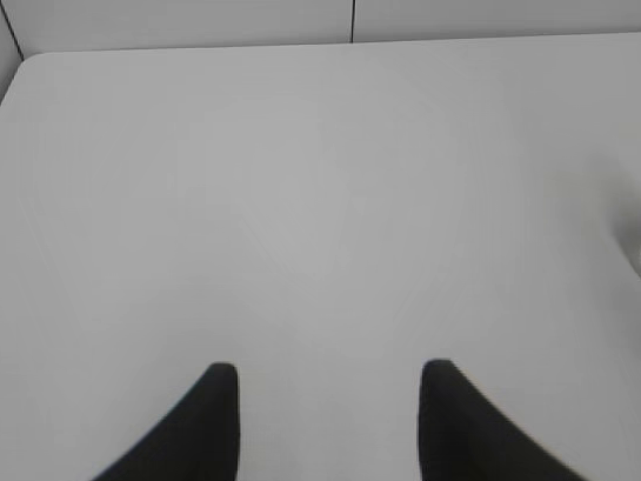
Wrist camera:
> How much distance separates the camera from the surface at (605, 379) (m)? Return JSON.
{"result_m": 0.381}
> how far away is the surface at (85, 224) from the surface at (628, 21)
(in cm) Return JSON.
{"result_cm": 66.4}
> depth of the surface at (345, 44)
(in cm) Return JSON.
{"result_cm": 70.9}
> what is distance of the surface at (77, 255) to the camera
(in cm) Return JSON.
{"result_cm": 46.7}
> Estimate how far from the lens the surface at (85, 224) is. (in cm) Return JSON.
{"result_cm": 49.2}
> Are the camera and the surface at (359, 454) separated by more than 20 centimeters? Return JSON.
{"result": true}
